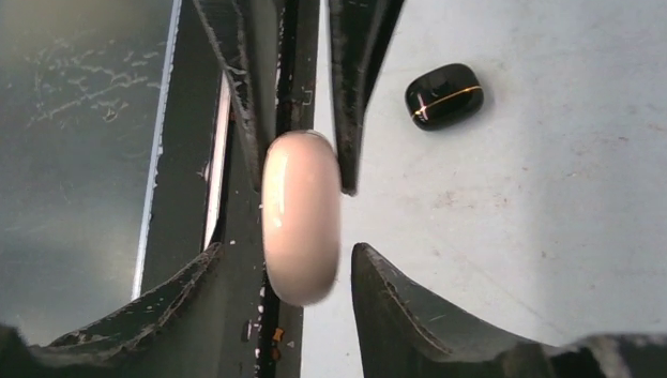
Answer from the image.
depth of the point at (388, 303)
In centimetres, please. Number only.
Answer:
9.5
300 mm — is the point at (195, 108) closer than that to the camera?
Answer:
No
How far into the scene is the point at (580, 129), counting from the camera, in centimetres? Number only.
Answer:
33.2
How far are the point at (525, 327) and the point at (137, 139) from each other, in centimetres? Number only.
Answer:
37.0
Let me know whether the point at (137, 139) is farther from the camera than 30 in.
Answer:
No
